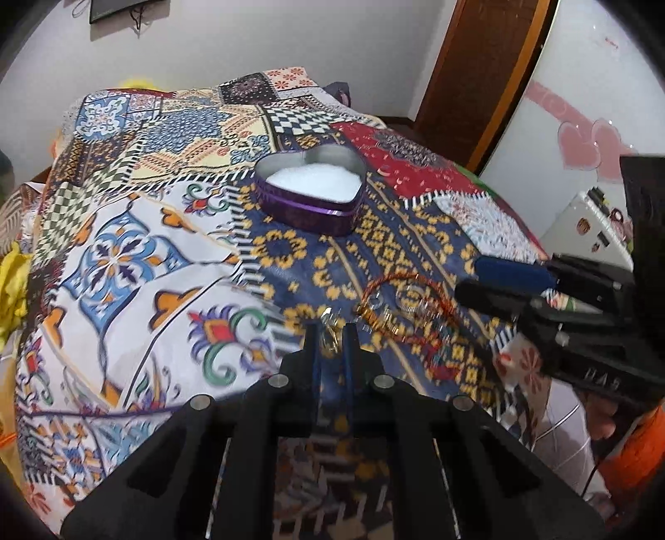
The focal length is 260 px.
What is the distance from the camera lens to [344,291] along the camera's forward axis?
0.170 metres

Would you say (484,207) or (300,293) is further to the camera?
(484,207)

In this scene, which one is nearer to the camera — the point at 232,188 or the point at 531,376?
the point at 531,376

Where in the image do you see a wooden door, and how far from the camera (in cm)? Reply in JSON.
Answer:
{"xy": [482, 75], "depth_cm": 115.3}

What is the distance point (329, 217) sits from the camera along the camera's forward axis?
0.184 metres

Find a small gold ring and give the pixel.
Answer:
[328, 337]

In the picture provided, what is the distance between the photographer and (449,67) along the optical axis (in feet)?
4.376

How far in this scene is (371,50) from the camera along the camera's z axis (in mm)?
1231

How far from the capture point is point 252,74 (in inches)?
23.43

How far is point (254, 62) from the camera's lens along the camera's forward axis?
1.002 meters

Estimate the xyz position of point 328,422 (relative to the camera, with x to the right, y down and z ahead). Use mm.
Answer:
(-3, 72, 104)

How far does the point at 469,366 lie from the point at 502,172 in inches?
45.83

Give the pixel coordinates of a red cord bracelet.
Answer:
(412, 308)

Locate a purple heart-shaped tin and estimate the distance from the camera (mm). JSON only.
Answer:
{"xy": [314, 200], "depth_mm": 178}

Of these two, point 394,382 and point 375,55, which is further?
point 375,55

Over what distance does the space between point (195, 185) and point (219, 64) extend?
1276 mm

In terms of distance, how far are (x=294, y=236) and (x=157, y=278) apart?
108mm

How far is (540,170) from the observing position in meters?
0.733

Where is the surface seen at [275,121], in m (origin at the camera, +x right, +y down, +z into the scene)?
(-0.077, -0.195, 0.295)

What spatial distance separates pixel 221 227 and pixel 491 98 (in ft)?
6.186

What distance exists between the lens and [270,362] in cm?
11.5
